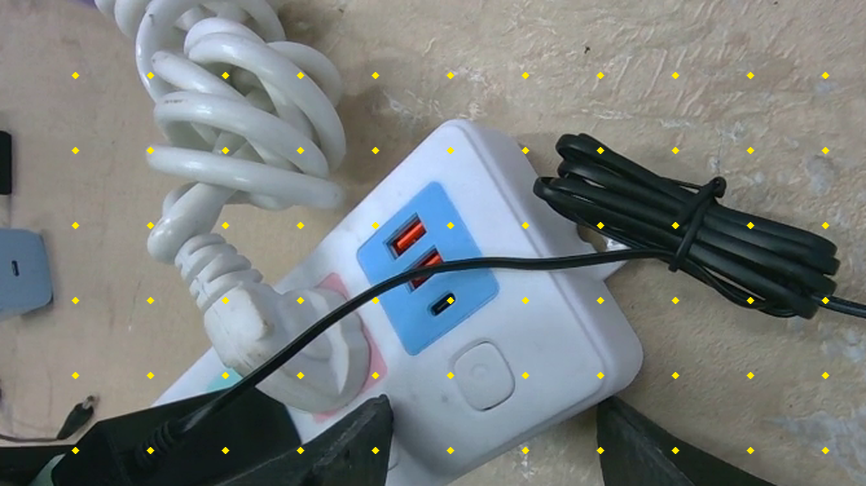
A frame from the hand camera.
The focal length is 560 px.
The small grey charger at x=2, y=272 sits 28.5 cm from the gripper's fingertips.
